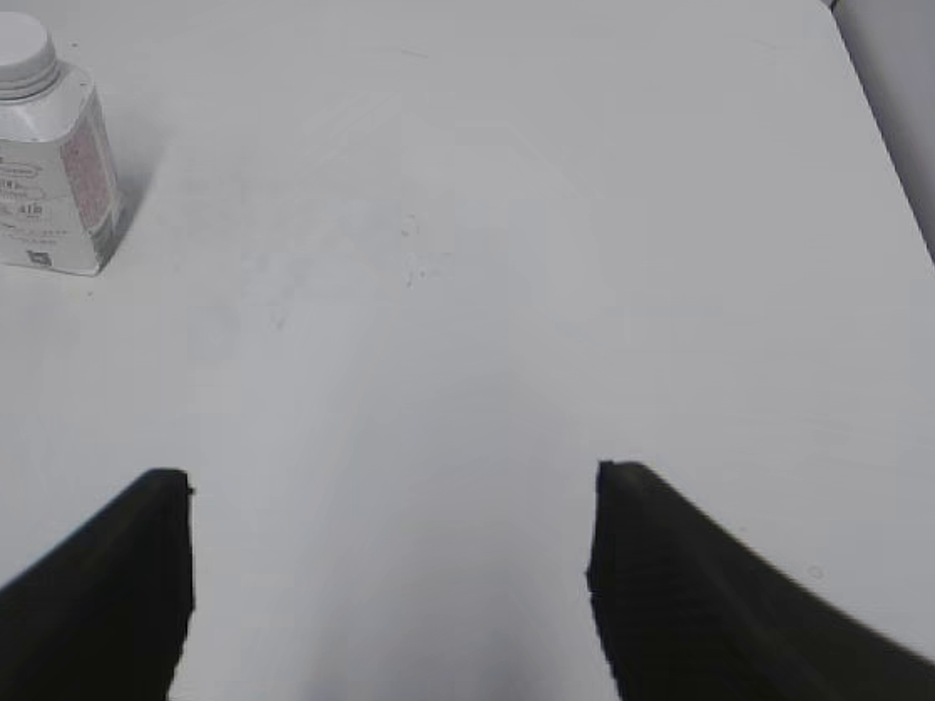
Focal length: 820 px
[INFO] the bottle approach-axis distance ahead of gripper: 0.29 m
